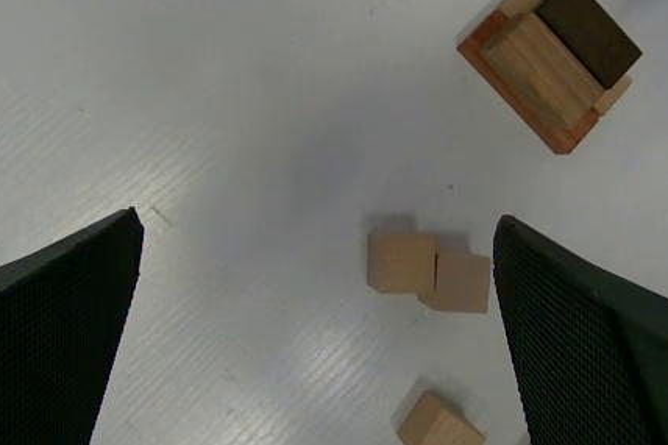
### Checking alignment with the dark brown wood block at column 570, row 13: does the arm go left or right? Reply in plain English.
Hmm, right.

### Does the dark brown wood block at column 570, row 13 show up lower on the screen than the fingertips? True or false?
False.

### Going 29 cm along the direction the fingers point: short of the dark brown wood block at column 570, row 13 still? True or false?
False.

